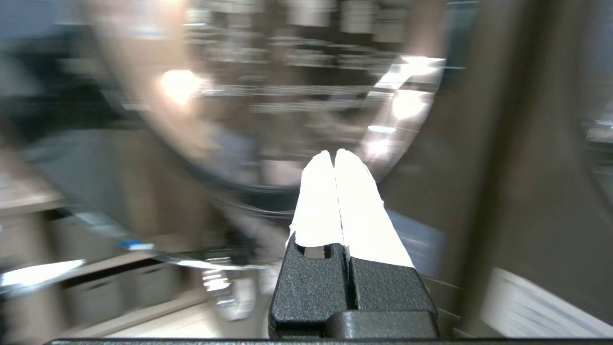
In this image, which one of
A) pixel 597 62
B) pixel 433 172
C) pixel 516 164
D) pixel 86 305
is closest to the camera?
pixel 597 62

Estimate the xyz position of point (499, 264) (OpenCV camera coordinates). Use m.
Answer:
(0.265, 0.126, 0.422)

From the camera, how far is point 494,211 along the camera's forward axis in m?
0.432

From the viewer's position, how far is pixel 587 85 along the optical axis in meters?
0.311

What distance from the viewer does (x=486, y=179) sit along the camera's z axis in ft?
1.530

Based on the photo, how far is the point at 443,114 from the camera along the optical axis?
0.480 metres

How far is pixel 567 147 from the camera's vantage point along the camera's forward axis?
336mm

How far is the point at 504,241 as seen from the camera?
1.359 ft

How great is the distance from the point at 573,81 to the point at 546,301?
0.258m

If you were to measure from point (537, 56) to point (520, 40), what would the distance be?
0.038m

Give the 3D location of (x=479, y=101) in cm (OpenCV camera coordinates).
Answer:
(24.9, -10.2, 44.7)

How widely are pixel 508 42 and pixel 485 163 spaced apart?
0.167 metres

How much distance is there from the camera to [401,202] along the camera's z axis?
0.563 meters

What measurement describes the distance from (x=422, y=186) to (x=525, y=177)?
0.163 m

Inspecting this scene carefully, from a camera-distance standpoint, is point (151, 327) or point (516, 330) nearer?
point (516, 330)

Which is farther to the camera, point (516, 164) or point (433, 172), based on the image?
point (433, 172)

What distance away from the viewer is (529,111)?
1.233 feet

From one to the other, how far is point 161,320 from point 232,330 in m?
0.649

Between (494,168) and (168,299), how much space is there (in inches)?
80.11

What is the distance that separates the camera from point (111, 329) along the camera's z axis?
1.665 m

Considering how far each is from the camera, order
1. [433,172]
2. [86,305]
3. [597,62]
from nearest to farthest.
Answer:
[597,62]
[433,172]
[86,305]

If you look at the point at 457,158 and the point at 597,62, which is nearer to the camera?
the point at 597,62

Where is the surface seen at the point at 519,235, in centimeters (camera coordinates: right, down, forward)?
(27.3, 8.1, 39.4)
